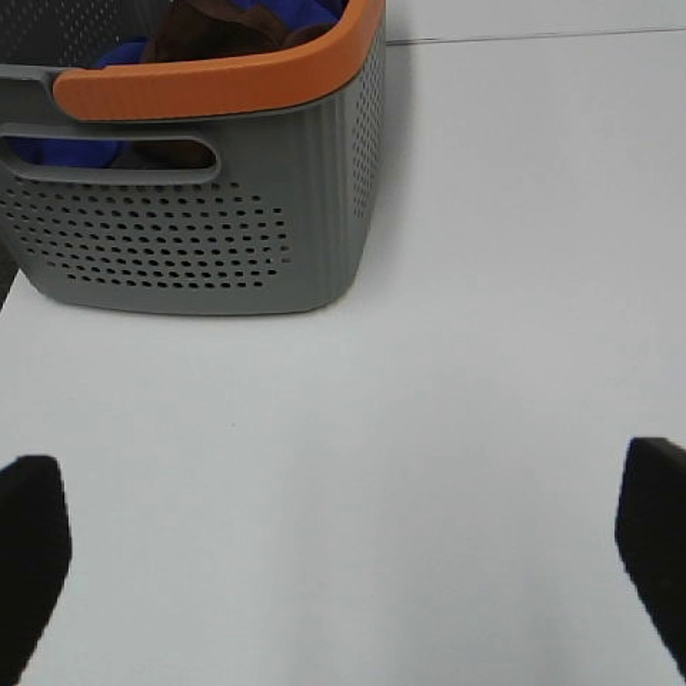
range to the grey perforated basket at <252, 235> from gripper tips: 0.307 meters.
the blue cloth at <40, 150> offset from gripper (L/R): Left by 0.194 meters.
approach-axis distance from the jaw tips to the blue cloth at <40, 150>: 0.387 meters.
